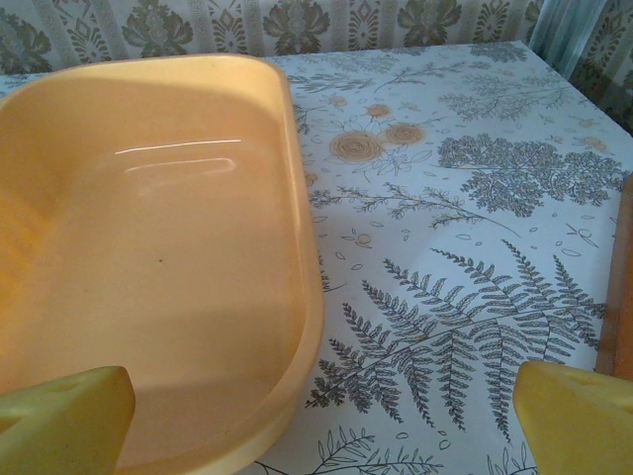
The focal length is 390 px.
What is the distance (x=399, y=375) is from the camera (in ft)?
0.570

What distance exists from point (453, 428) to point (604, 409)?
4.09 inches

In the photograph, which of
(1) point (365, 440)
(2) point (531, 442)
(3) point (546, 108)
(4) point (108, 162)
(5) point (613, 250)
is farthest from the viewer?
(3) point (546, 108)

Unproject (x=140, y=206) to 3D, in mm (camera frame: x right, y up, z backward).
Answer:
(-114, 20, -245)

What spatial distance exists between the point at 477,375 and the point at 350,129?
8.08 inches

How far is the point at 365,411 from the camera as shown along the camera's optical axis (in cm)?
16.4

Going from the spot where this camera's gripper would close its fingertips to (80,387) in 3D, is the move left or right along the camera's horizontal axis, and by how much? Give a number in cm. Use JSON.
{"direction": "left", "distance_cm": 5.0}

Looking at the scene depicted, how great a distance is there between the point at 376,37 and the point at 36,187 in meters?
0.355

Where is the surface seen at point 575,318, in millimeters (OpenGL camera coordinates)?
(128, -41, -191)

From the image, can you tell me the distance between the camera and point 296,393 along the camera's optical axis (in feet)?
0.349

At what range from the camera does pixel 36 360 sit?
6.97 inches

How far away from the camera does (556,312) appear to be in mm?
194

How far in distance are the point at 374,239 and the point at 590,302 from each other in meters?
0.117

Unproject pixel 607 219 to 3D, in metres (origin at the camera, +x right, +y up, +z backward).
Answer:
(0.179, 0.011, -0.236)

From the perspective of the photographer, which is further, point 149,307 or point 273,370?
point 149,307

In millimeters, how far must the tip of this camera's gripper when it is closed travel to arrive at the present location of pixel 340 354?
90

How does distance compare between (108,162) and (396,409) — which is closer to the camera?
(396,409)

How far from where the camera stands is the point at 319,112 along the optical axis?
0.326 meters

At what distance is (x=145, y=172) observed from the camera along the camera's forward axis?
267 millimetres

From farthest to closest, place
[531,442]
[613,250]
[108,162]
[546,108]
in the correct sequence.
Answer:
[546,108], [108,162], [613,250], [531,442]

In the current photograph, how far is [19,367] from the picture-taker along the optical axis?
175 mm

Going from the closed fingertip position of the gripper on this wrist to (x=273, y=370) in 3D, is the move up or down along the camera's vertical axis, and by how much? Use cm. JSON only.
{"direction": "down", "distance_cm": 2.4}

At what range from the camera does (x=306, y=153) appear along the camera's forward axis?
287 mm

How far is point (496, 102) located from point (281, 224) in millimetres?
231

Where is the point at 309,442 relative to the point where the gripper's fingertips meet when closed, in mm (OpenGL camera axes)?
(-5, -48, -63)

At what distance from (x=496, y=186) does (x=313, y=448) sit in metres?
0.200
